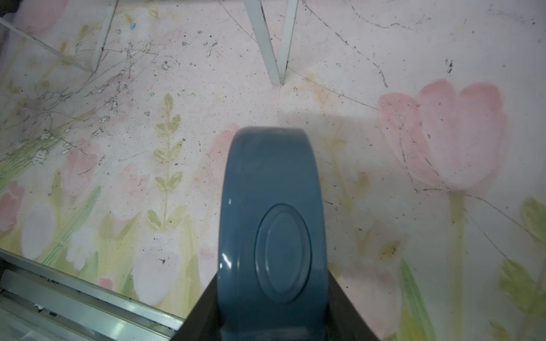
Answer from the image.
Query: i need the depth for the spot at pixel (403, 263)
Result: Approximately 6.5 in
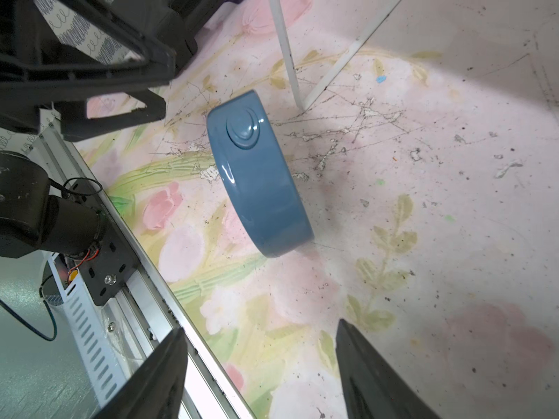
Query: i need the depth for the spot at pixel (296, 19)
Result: Approximately 13.1 in
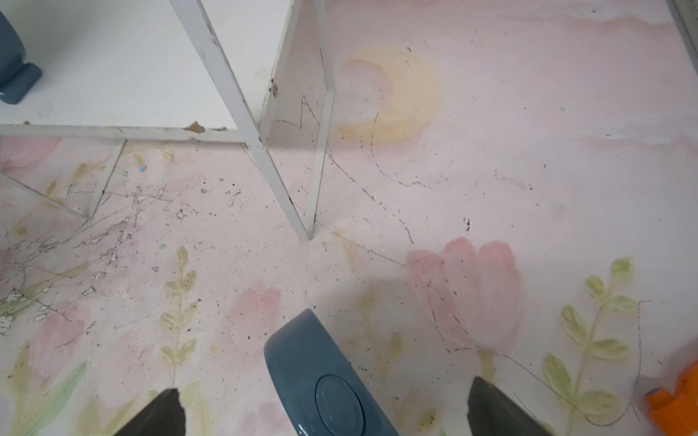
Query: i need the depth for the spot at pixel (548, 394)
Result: Approximately 9.9 in
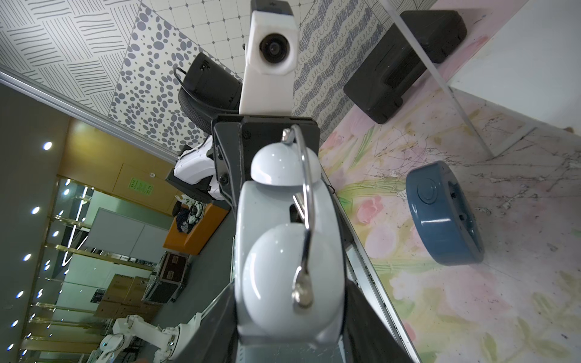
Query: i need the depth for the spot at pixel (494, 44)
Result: Approximately 8.0 in
